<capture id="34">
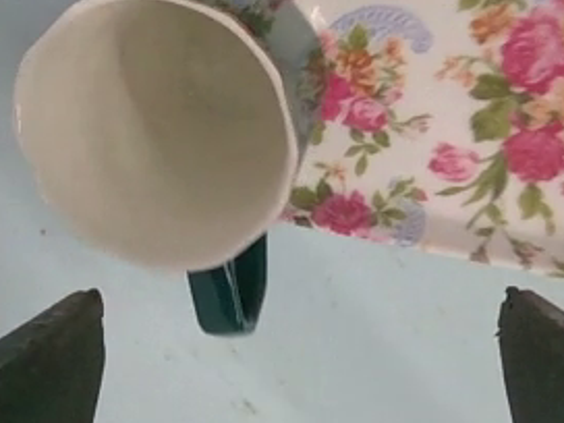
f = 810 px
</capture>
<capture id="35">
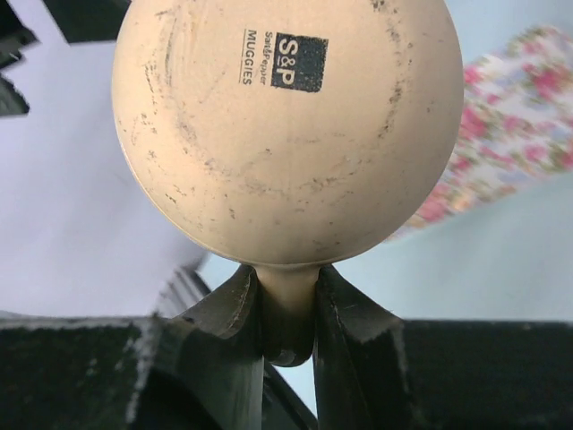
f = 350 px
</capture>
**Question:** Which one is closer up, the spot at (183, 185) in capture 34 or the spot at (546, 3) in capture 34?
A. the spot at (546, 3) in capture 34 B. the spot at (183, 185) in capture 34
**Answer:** B

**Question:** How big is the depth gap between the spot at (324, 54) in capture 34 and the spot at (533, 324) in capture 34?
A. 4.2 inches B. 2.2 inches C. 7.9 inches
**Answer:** C

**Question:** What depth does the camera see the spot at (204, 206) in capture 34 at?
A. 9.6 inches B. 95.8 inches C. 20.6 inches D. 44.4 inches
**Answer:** A

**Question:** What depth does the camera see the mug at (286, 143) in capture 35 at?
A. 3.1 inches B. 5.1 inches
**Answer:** A

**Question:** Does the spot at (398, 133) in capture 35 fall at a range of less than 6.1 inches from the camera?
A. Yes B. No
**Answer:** A

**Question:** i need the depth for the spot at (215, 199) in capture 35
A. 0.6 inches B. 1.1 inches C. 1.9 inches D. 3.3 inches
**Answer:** D

